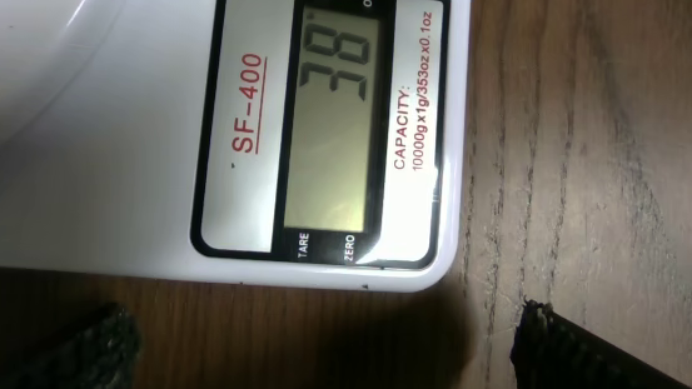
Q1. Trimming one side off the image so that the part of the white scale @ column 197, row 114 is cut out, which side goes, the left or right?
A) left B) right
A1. A) left

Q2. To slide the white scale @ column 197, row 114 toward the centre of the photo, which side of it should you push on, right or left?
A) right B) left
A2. B) left

